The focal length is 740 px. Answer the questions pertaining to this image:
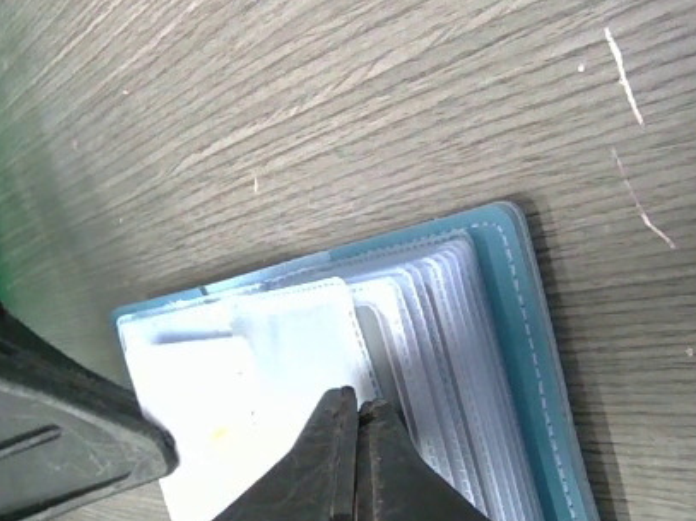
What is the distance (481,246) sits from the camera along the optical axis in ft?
0.476

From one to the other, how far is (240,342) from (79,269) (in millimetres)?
139

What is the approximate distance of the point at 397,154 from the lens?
0.165m

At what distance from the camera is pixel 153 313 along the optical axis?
0.724ft

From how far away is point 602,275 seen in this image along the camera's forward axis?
135 mm

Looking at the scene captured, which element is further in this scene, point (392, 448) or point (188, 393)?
point (188, 393)

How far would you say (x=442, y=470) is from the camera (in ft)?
0.457

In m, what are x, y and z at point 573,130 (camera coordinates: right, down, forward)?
(0.041, -0.023, 0.134)

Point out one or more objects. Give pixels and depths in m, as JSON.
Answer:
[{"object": "pale card", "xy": [231, 409], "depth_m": 0.192}]

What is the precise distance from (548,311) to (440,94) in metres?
0.049

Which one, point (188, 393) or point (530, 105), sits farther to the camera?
point (188, 393)

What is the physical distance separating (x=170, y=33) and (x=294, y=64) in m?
0.052

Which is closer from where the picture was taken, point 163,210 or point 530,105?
point 530,105

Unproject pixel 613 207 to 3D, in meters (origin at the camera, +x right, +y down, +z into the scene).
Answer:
(0.047, -0.009, 0.131)

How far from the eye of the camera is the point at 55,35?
0.263 m

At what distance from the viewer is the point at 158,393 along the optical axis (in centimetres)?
21.9

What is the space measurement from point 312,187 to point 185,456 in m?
0.089

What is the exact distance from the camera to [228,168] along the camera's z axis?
0.691 feet
